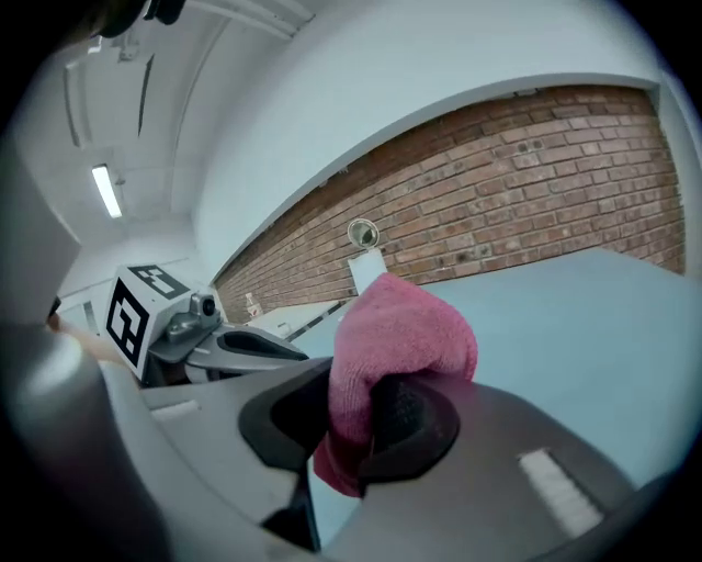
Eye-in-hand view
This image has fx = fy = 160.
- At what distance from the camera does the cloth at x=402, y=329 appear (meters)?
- It's 0.084 meters away.
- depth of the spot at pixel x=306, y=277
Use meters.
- I'd estimate 1.153 meters.
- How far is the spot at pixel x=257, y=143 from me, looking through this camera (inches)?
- Depth: 36.0 inches.
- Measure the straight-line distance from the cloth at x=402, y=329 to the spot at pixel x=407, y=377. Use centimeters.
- Around 2.5 centimeters.
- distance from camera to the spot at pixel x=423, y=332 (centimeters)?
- The spot at pixel x=423, y=332 sits about 8.1 centimeters away.
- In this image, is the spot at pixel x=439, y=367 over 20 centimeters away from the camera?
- No
